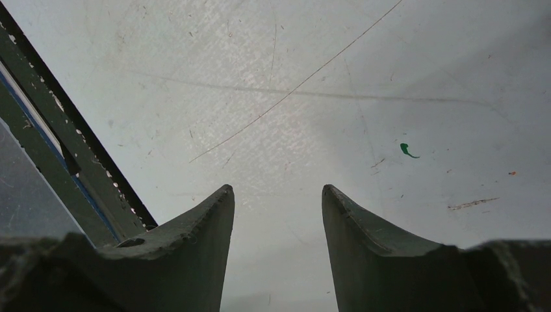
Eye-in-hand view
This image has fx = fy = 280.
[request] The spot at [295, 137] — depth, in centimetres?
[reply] ~19.0 centimetres
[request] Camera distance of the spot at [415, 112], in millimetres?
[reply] ~154 millimetres
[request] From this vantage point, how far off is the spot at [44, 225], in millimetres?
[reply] ~409 millimetres
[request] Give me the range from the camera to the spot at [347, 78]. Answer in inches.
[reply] ~6.4 inches
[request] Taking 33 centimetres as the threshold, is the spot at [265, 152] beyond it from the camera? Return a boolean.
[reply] false
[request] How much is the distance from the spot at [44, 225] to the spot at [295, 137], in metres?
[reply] ~0.435 metres
